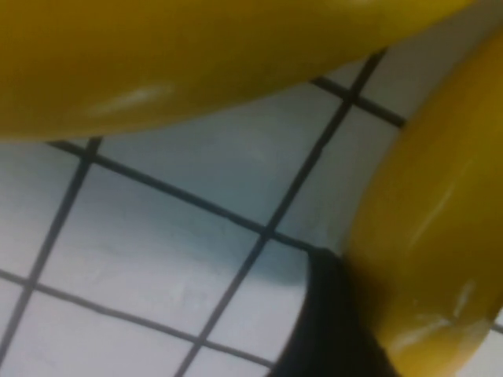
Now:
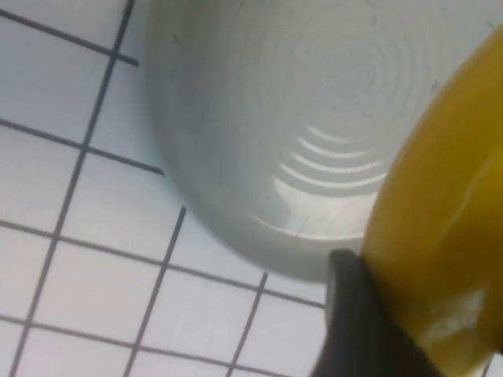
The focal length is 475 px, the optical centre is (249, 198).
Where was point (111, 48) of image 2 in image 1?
out of view
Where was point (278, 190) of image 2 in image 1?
out of view
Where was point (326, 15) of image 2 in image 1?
out of view
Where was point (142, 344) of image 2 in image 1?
out of view
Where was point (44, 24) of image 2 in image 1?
out of view
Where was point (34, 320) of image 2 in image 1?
out of view
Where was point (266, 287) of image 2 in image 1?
out of view
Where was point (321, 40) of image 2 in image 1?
out of view
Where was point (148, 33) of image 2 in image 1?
out of view
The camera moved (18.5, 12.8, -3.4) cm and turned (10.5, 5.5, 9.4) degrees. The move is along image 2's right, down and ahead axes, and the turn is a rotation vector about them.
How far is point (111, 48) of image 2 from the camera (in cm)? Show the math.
In image 1: out of view, so can't triangulate
Depth by eye ≈ 19.6 cm
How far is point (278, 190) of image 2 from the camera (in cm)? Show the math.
In image 1: out of view, so can't triangulate
Depth by eye ≈ 22.0 cm
